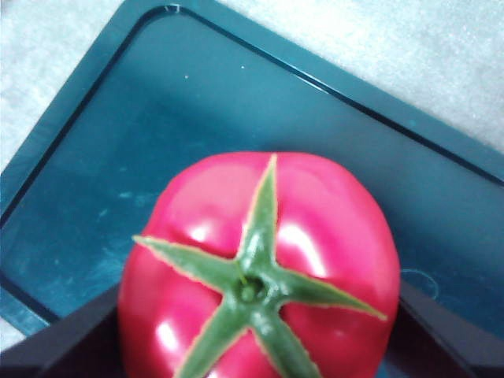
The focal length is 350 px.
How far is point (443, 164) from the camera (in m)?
0.139
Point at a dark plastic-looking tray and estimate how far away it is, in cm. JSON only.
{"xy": [183, 83], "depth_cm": 15.3}
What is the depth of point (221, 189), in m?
0.079
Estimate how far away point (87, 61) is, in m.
0.154
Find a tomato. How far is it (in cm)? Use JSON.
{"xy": [261, 269], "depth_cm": 6.9}
